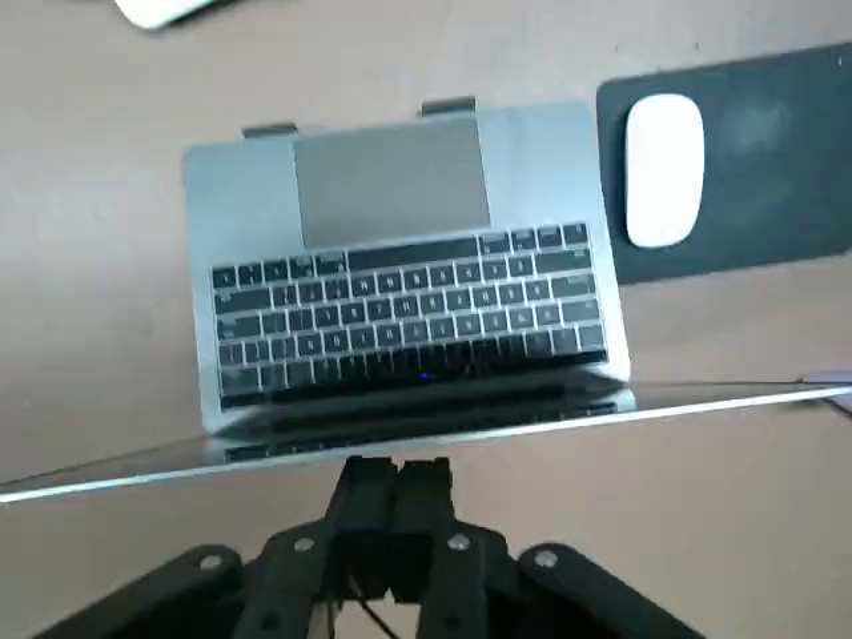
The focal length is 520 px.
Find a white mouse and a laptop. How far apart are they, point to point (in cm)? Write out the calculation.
White mouse: pixel (663, 145), depth ≈ 38.1 cm
Laptop: pixel (418, 262), depth ≈ 36.8 cm
Offset in the image plane ≈ 20.3 cm
Depth offset = 38.1 - 36.8 = 1.3 cm
Straight-line distance = √(offset in the image plane² + depth offset²) = √(20.3² + 1.3²) = 20.3 cm
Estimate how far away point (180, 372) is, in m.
0.450
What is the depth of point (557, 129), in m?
0.372
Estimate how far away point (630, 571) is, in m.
0.513
